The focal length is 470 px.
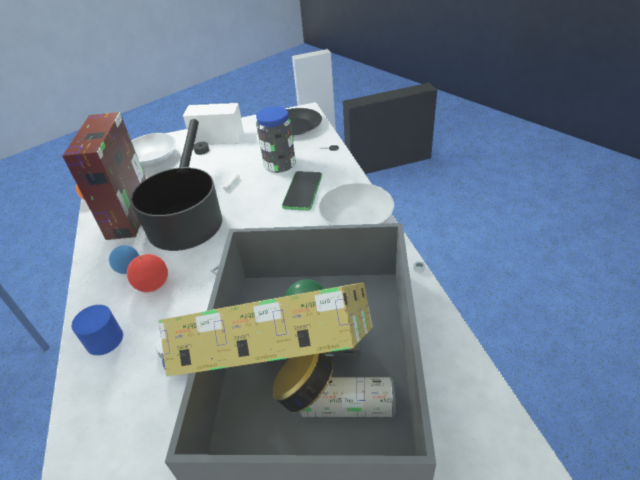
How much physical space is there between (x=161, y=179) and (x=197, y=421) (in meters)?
0.590

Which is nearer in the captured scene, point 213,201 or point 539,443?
point 539,443

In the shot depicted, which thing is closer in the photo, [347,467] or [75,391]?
[347,467]

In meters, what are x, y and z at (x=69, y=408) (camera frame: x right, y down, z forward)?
(-0.384, 0.258, 0.722)

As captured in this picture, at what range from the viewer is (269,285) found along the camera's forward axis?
87.7cm

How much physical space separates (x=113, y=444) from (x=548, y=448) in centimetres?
60.0

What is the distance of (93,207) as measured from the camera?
3.138 ft

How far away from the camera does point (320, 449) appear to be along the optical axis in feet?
2.109

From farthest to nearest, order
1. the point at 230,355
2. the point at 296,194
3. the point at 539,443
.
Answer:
the point at 296,194 > the point at 539,443 > the point at 230,355

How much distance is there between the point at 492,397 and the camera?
0.682 meters

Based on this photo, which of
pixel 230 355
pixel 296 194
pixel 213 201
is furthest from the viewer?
pixel 296 194

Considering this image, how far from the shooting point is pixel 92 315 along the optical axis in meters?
0.782

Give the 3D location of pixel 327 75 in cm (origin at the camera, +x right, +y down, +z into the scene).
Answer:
(3.8, -84.3, 241.7)

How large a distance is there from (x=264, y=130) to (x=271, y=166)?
9.7cm

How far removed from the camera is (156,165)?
122.8cm

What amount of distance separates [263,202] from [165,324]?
1.887 ft

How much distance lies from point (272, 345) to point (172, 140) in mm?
911

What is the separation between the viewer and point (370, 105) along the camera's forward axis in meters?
2.455

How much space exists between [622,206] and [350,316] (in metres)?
2.385

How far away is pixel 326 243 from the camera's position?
0.827 metres

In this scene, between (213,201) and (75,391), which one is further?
(213,201)

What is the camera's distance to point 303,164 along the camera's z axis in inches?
46.36

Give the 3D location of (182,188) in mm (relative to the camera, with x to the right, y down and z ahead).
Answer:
(-311, -116, 1066)
